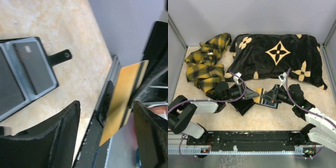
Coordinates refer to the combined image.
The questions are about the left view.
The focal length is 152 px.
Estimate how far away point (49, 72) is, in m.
0.284
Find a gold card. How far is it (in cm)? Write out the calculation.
Location: (122, 105)
Edges: (109, 138), (135, 64)
Apparent size = √((135 − 109)² + (138 − 64)²) = 78 px
Real size ≈ 7.6 cm
Depth = focal length × real size / apparent size = 152 × 7.6 / 78 = 14.8 cm
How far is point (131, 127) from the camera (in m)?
0.738
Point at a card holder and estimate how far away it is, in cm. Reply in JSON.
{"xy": [4, 79], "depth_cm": 20.5}
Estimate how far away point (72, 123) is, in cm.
11.1
